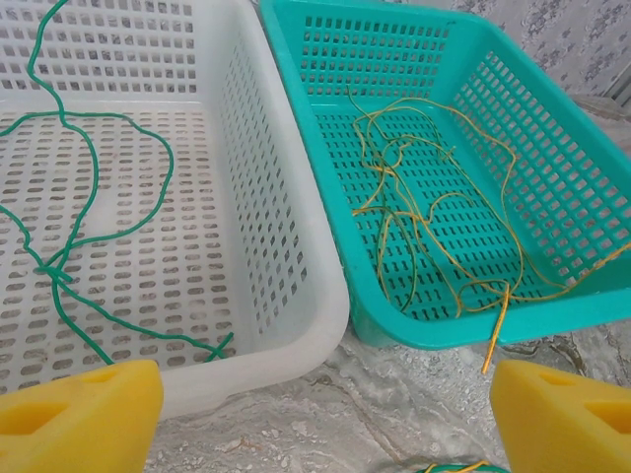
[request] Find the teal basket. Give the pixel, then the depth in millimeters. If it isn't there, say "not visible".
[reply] (552,188), 348 mm
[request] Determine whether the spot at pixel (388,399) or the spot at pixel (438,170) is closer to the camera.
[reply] the spot at pixel (388,399)
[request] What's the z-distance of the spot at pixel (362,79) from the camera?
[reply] 432 mm
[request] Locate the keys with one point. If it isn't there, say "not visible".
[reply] not visible
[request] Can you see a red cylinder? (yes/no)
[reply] no
